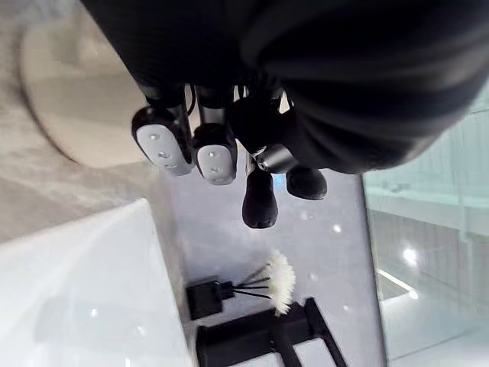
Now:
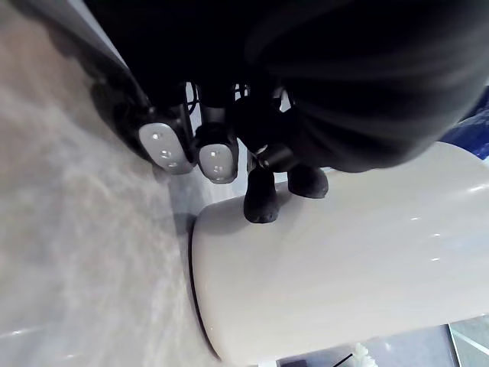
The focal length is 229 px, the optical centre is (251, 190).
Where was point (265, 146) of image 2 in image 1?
on the gripper
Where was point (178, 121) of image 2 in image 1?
on the gripper
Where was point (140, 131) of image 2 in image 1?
on the gripper
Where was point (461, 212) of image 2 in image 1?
out of view
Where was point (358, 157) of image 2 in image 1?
on the gripper
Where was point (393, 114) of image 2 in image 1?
on the gripper
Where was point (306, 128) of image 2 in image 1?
on the gripper
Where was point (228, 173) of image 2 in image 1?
on the gripper
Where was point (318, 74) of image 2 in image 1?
on the gripper
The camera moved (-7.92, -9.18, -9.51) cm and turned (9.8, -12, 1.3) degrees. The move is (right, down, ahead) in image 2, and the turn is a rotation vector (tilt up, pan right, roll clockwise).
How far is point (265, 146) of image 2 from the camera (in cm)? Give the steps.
Match in image 1: it moves with the camera, so can't triangulate
Estimated depth ≈ 8.5 cm
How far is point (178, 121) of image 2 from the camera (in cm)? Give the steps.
Match in image 1: it moves with the camera, so can't triangulate
Estimated depth ≈ 7.8 cm
